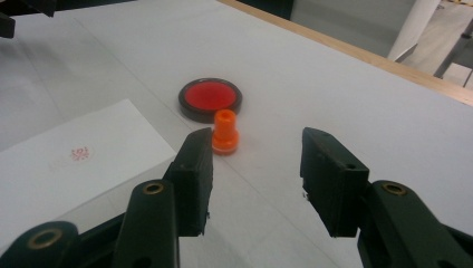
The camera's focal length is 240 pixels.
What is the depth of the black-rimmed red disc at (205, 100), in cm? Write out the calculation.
Physical size: about 6.5 cm
Endpoints: (180, 100), (241, 100)
Size in the image = 241 - 180 = 61 px
Depth = focal length * physical size / size in the image = 240 * 6.5 / 61 = 25.6 cm
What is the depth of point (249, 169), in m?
0.209
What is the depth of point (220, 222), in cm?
17.2
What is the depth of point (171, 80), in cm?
30.6
